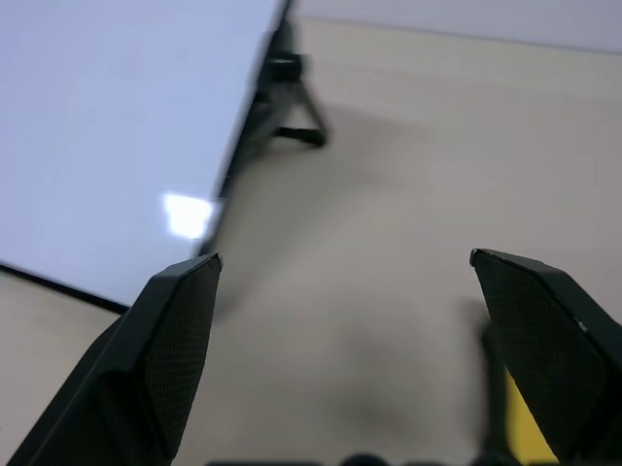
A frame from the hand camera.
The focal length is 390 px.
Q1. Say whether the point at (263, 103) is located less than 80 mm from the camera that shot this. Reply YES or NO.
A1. NO

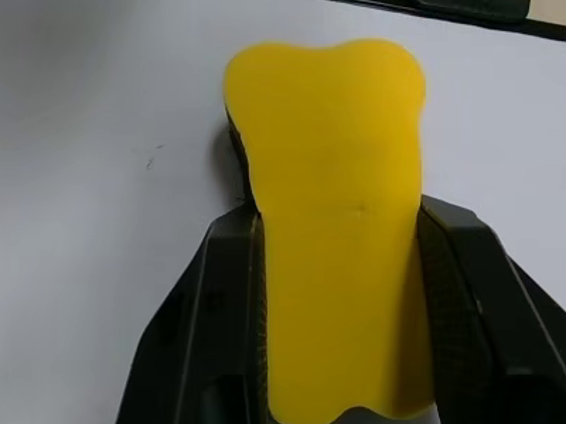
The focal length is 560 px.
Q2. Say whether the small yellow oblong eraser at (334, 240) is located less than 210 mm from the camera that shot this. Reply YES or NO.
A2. YES

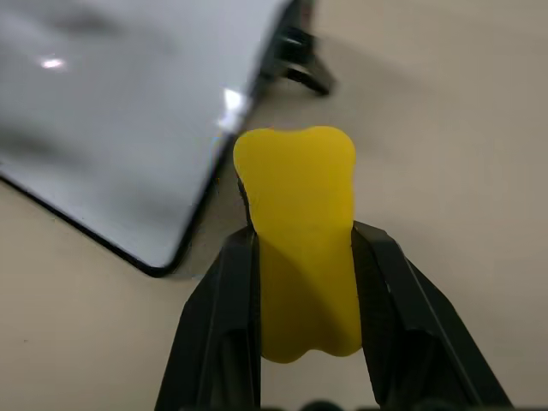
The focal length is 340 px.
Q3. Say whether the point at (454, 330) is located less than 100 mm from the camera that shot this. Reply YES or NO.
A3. YES

